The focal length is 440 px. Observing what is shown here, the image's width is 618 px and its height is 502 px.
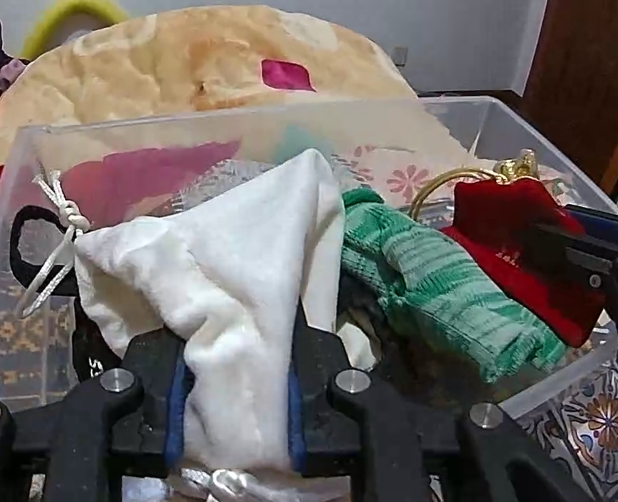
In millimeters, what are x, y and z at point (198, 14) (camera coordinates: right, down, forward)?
(-181, -400, 653)

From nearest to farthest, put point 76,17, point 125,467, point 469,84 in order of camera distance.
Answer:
point 125,467 < point 76,17 < point 469,84

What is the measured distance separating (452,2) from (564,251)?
194.1cm

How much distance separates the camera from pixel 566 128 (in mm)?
1906

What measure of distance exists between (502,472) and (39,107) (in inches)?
26.50

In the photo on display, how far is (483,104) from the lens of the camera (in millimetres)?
232

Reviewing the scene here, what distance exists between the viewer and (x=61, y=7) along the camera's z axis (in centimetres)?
106.1

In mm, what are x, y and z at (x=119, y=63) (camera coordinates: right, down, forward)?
(-290, -288, 592)

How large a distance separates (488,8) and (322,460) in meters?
2.23

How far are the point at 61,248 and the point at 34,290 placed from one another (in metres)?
0.02

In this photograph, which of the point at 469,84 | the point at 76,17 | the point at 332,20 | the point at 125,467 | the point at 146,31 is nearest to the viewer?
the point at 125,467

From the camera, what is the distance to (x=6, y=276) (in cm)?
11.3

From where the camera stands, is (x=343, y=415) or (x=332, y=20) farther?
(x=332, y=20)

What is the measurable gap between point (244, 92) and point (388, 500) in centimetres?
61.3

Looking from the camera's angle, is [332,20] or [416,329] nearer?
[416,329]

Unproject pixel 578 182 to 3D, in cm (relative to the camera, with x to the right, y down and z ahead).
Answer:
(13.6, -2.8, 18.8)

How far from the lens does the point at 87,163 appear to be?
0.17 m

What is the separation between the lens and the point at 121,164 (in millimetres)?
177

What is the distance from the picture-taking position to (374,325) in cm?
15.2

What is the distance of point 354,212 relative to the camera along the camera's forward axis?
6.67 inches

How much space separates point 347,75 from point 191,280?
2.274ft

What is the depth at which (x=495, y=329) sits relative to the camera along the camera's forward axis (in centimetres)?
11.5

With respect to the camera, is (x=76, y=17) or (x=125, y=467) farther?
(x=76, y=17)
